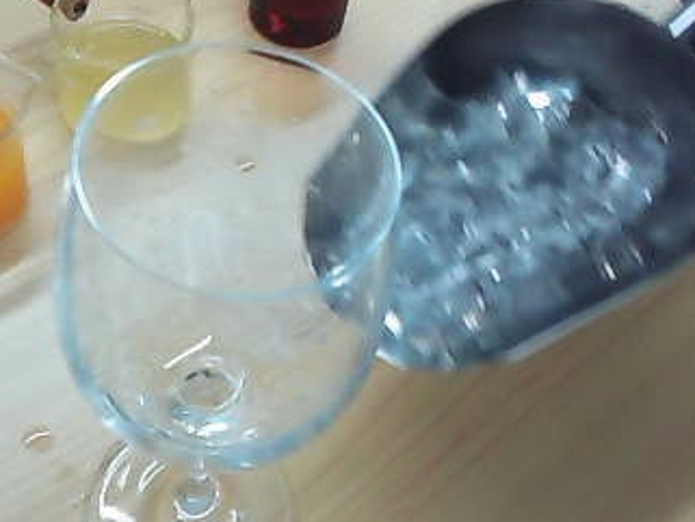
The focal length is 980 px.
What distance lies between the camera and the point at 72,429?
0.359 metres

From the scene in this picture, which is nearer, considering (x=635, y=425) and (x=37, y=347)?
(x=37, y=347)

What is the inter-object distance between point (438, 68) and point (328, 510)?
168 millimetres

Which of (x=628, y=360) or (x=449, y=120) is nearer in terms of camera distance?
(x=449, y=120)

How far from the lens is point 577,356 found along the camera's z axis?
41.8 cm

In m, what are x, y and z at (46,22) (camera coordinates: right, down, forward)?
(-0.148, -0.118, 0.473)

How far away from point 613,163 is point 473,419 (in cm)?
11.1

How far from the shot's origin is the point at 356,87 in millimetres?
486

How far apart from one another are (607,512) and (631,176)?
0.126m

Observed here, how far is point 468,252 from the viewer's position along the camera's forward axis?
1.124 feet

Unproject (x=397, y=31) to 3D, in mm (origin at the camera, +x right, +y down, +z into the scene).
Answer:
(26, -119, 513)

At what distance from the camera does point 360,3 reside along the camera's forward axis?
0.520 metres

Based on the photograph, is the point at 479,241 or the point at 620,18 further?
the point at 620,18

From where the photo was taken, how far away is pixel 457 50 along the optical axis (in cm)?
37.4

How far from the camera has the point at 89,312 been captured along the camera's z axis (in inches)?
7.93

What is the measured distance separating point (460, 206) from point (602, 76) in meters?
0.082

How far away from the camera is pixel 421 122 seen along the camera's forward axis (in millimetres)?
363
